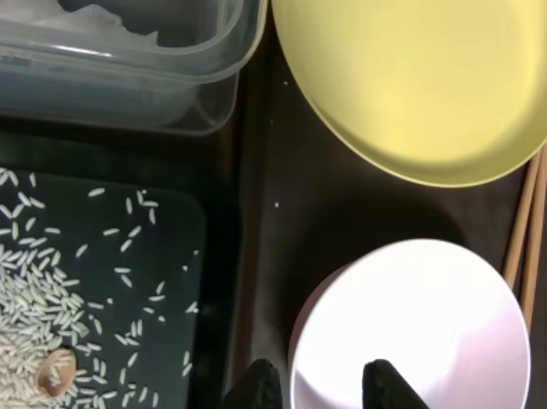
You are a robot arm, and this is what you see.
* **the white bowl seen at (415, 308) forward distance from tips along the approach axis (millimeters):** 125
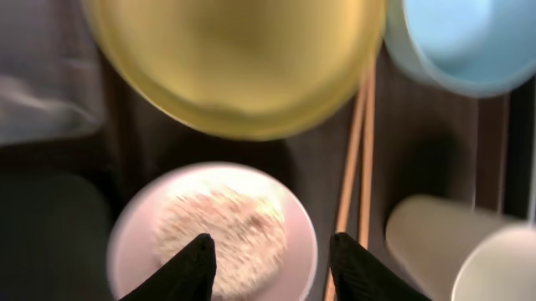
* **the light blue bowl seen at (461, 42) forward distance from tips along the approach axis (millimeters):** 156
